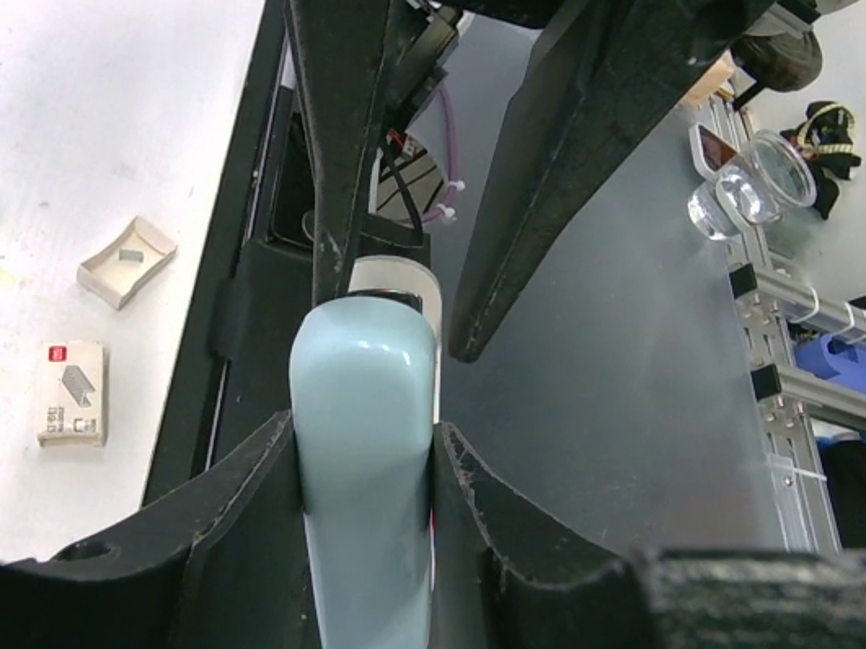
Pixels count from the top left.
What is the maximum extent of the small staple box? -> Roughly 5.4 centimeters at its longest.
Can you tell how far the small staple box is from the camera? -> Maybe 33.0 centimeters.
